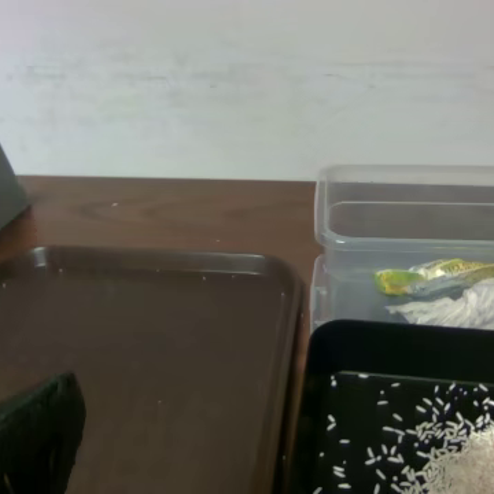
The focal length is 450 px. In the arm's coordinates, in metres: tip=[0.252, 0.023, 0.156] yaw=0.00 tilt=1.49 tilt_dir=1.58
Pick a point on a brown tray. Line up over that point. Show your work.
Brown tray: at (168, 324)
Where the gripper would land: below the picture
Error right in the picture ~ -0.112 m
Error up in the picture ~ 0.221 m
Picture right, in the arm's axes = (cos(yaw), sin(yaw)) = (cos(0.00), sin(0.00)) = (1.000, 0.000)
Picture up, in the arm's axes = (-sin(yaw), cos(yaw)) = (0.000, 1.000)
Move = error right * picture right + error up * picture up = -0.112 * (1.000, 0.000) + 0.221 * (0.000, 1.000) = (-0.112, 0.221) m
Target = tip + move = (0.252, 0.023) + (-0.112, 0.221) = (0.140, 0.244) m
Length of the move = sqrt((-0.112)**2 + 0.221**2) = 0.248 m
Already lined up (within 0.02 m)? 0.248 >= 0.02, so no
